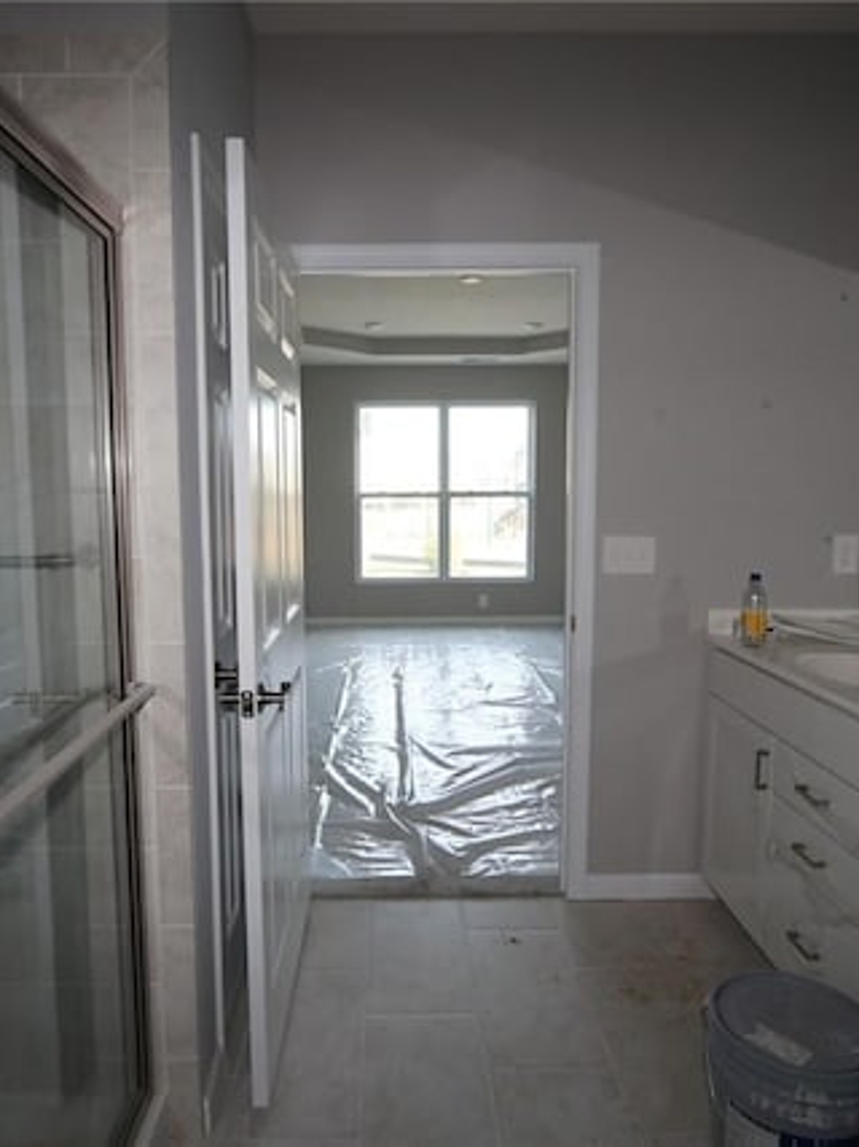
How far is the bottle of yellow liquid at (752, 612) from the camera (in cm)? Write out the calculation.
Edges: (755, 571), (754, 644)
True size ≈ 23.0 cm
Size in pixels = sqrt((755 - 754)^2 + (644 - 571)^2) = 73 px
Focal length ≈ 760 px
Depth = focal length * true size / size in pixels = 760 * 23.0 / 73 = 239.5 cm
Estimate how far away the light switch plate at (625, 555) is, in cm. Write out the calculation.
Edges: (600, 555), (656, 555)
True size ≈ 18.5 cm
Size in pixels = 656 - 600 = 56 px
Depth = focal length * true size / size in pixels = 760 * 18.5 / 56 = 251.1 cm
